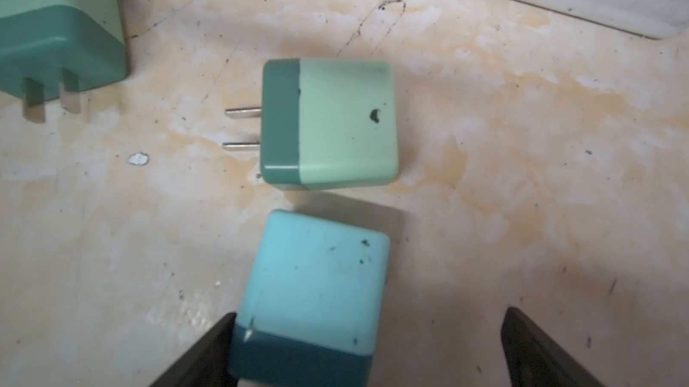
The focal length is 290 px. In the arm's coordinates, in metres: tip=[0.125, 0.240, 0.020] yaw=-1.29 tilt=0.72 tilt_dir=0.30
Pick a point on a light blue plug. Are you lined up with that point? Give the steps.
Light blue plug: pixel (309, 306)
Where the gripper would land, going straight down: (365, 330)
Gap right in the image: about -0.016 m
Gap up in the image: about 0.010 m
Image right, in the arm's axes = (cos(yaw), sin(yaw)) = (cos(-1.29), sin(-1.29)) = (0.277, -0.961)
Image up, in the arm's axes = (-sin(yaw), cos(yaw)) = (0.961, 0.277)
Move = gap right * image right + gap up * image up = -0.016 * (0.277, -0.961) + 0.010 * (0.961, 0.277) = (0.005, 0.018) m
New position = tip + move = (0.125, 0.240) + (0.005, 0.018) = (0.130, 0.258) m
Length of the move = sqrt(0.005^2 + 0.018^2) = 0.019 m
Lined up (within 0.02 m)? 0.019 < 0.02, so yes
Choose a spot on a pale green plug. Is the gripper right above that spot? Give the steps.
Pale green plug: pixel (329, 122)
Where the gripper would land, going straight down: (365, 330)
Gap right in the image: about -0.012 m
Gap up in the image: about 0.062 m
Image right, in the arm's axes = (cos(yaw), sin(yaw)) = (cos(-1.29), sin(-1.29)) = (0.277, -0.961)
Image up, in the arm's axes = (-sin(yaw), cos(yaw)) = (0.961, 0.277)
Move = gap right * image right + gap up * image up = -0.012 * (0.277, -0.961) + 0.062 * (0.961, 0.277) = (0.056, 0.029) m
New position = tip + move = (0.125, 0.240) + (0.056, 0.029) = (0.181, 0.269) m
Length of the move = sqrt(0.056^2 + 0.029^2) = 0.063 m
Lined up (within 0.02 m)? 0.063 >= 0.02, so no
